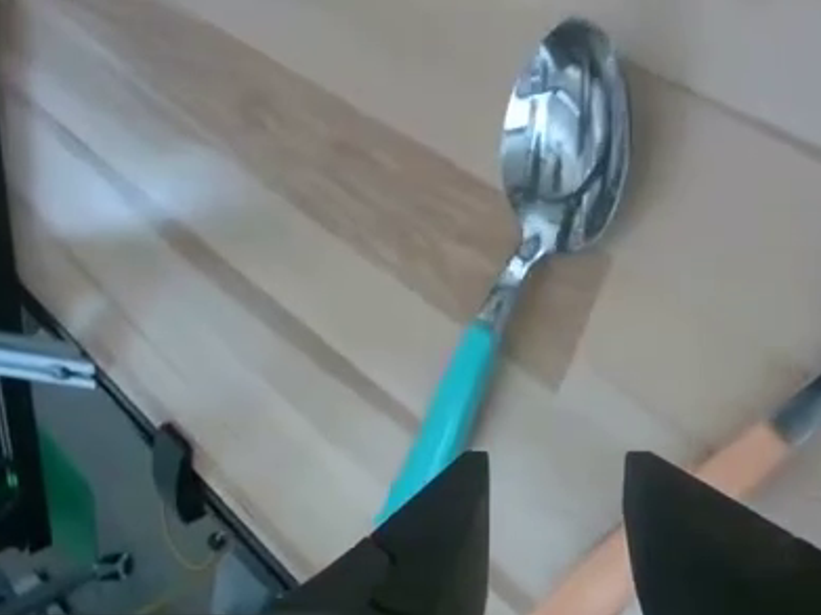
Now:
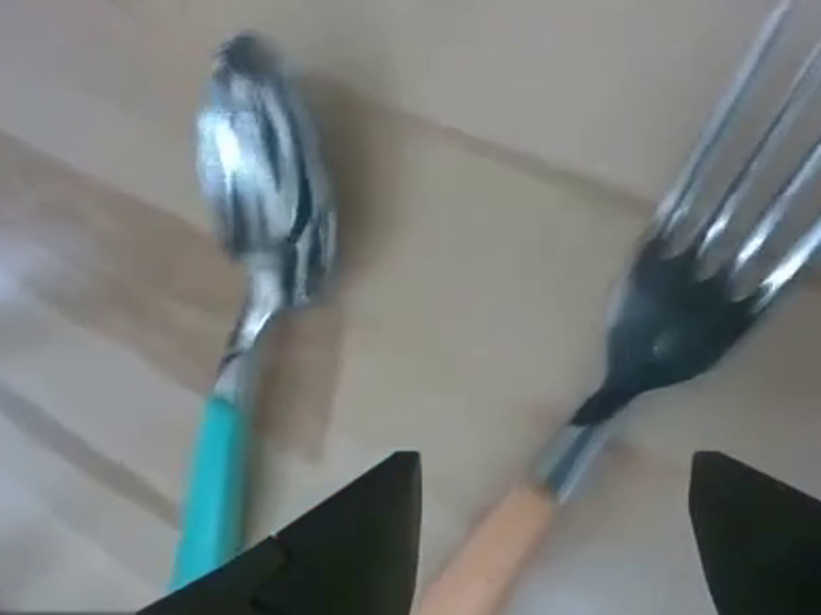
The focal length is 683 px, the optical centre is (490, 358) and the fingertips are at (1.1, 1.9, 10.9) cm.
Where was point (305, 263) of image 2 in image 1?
[585, 217]
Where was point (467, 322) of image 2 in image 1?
[726, 283]
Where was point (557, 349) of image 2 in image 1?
[808, 316]
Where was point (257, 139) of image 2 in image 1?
[568, 106]
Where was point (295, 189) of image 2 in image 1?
[595, 152]
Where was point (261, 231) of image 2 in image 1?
[552, 185]
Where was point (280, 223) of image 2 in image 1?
[571, 180]
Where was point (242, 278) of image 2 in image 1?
[519, 223]
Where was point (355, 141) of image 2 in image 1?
[648, 115]
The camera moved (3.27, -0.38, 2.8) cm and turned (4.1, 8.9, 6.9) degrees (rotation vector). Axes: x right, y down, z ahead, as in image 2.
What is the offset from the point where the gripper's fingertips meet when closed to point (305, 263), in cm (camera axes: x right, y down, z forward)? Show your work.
Match in image 1: (585, 217)
Lens distortion: small
With the camera's turn undone = (585, 217) rotated by (-4.1, -8.9, -6.9) degrees = (464, 264)
Parallax in x = 464 − 305 = 159 px
Pixels from centre = 464 − 490 = -26 px
Depth = (focal length × move right − pixels from centre × move ahead) / parallax = (683 × 3.27 − (-26) × 2.8) / 159 = (2233.41 − (-72.8)) / 159 = 2306.21 / 159 = 14.5 cm
Right of the camera = (x − centre x) × depth / focal length = (305 − 490) × 14.5 / 683 = -3.9 cm
Down from the camera = (y − centre y) × depth / focal length = (263 − 358) × 14.5 / 683 = -2.0 cm
Offset = (right, down, depth) − fingertips = (-3.9, -2.0, 14.5) − (1.1, 1.9, 10.9) = (-5.0, -3.9, 3.6) cm
Between the fingers? no
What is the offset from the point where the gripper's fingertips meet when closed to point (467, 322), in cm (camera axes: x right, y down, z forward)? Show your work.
Match in image 1: (726, 283)
Lens distortion: small
With the camera's turn undone = (726, 283) rotated by (-4.1, -8.9, -6.9) degrees = (604, 314)
Parallax in x = 604 − 467 = 137 px
Pixels from centre = 604 − 490 = 114 px
Depth = (focal length × move right − pixels from centre × move ahead) / parallax = (683 × 3.27 − 114 × 2.8) / 137 = (2233.41 − 319.2) / 137 = 1914.21 / 137 = 14.0 cm
Right of the camera = (x − centre x) × depth / focal length = (467 − 490) × 14.0 / 683 = -0.5 cm
Down from the camera = (y − centre y) × depth / focal length = (322 − 358) × 14.0 / 683 = -0.7 cm
Offset = (right, down, depth) − fingertips = (-0.5, -0.7, 14.0) − (1.1, 1.9, 10.9) = (-1.6, -2.6, 3.1) cm
Between the fingers? no
